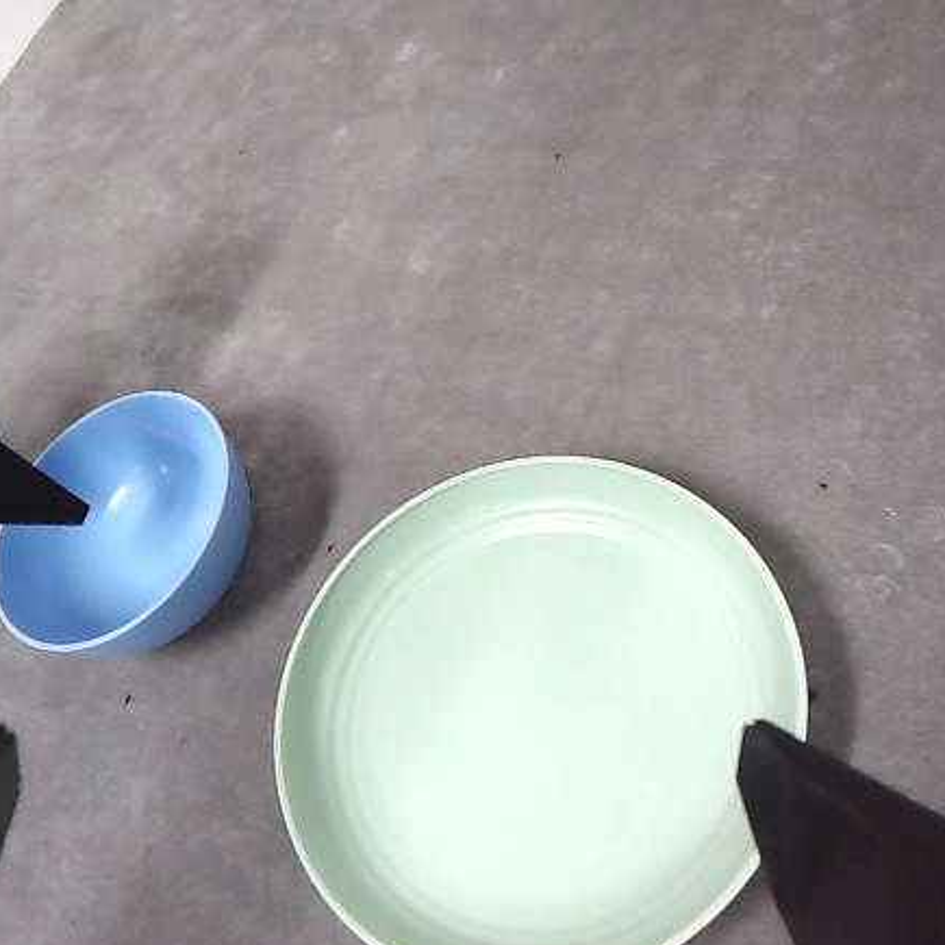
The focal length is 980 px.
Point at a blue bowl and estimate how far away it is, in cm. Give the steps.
Location: (127, 581)
Opposite edges: (62, 651), (198, 403)
Size in the image = √((198 − 62)² + (651 − 403)²) = 283 px
Physical size ≈ 12.9 cm
Distance = focal length × physical size / size in the image = 980 × 12.9 / 283 = 44.7 cm
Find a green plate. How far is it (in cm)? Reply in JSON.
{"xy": [526, 674], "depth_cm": 37.9}
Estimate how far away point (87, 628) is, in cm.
46.3
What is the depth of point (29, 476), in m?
0.46
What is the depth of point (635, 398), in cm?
42.3
